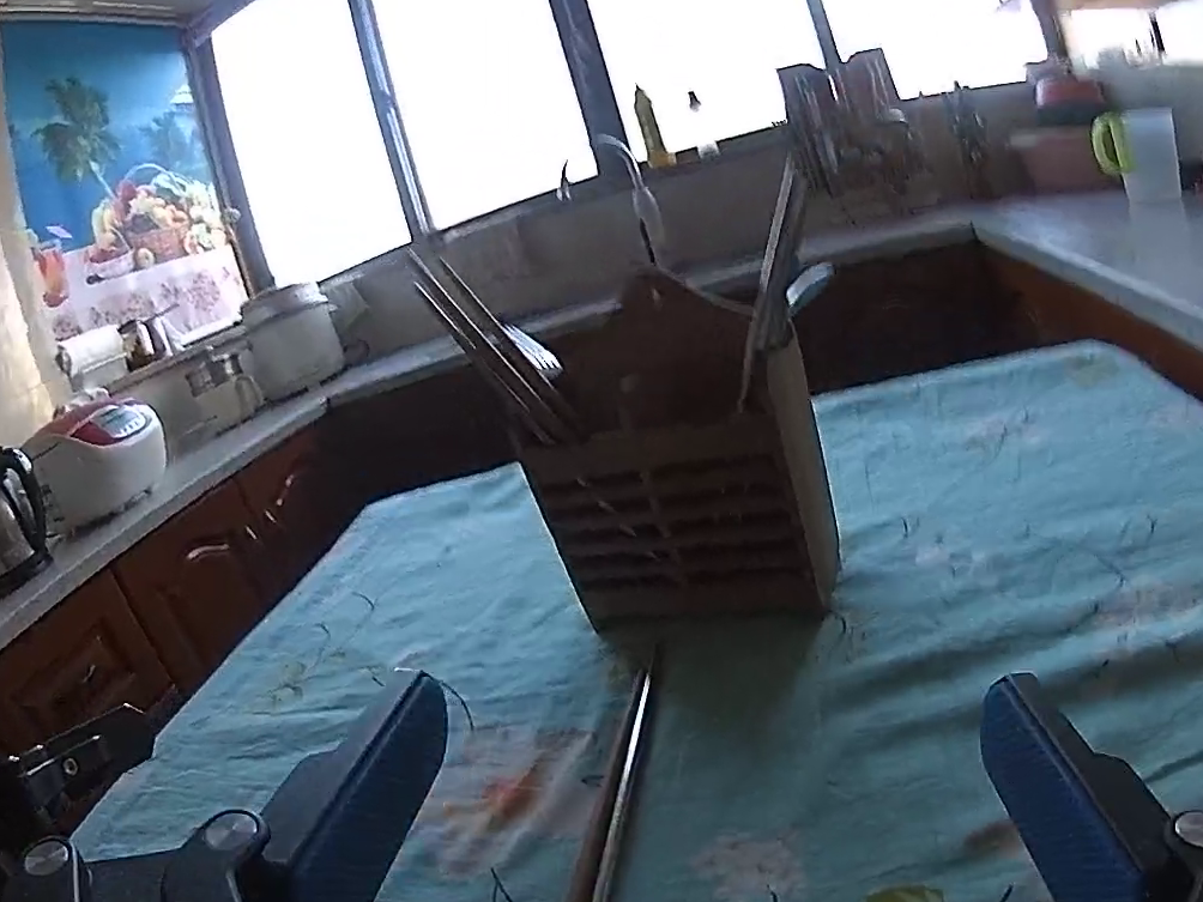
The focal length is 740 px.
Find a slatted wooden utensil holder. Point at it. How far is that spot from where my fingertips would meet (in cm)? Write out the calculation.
Where the fingertips would meet: at (712, 676), depth ≈ 12.9 cm
Slatted wooden utensil holder: at (689, 508), depth ≈ 34.9 cm
Forward = object depth - fingertip depth = 34.9 - 12.9 = 22.0 cm
Right of the fingertips ≈ -0.9 cm
Down from the fingertips ≈ -2.0 cm
Straight-line distance = √(forward² + right² + down²) = √(22.0² + (-0.9)² + (-2.0)²) = 22.1 cm
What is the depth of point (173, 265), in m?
1.626
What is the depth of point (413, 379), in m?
1.423
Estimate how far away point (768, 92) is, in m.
1.733
